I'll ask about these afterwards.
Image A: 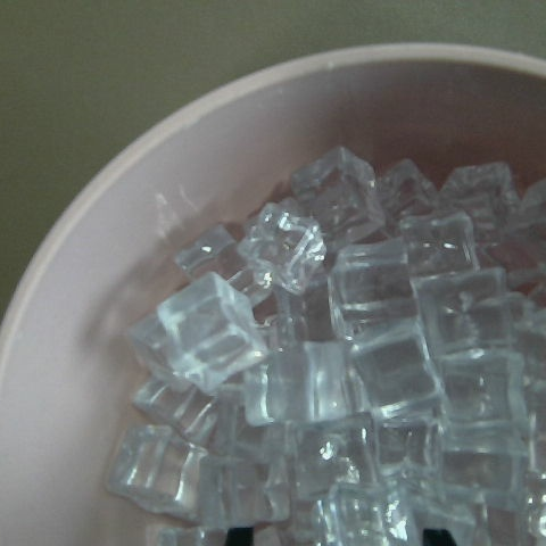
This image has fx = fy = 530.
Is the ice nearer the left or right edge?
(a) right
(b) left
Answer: b
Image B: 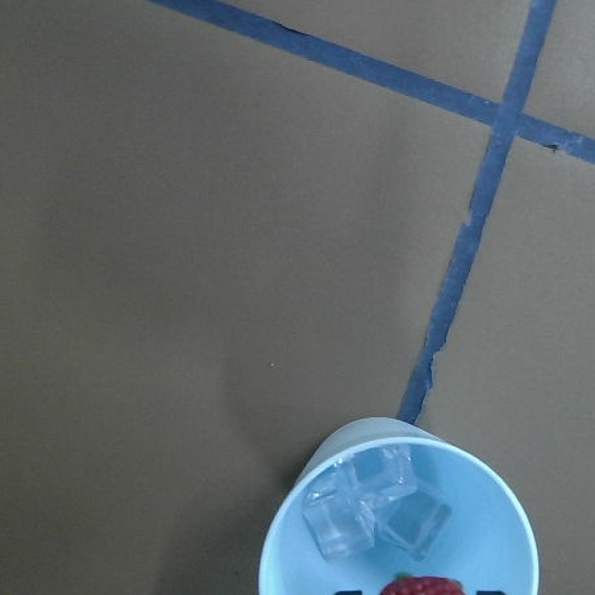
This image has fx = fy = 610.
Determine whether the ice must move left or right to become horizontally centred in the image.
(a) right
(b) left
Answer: b
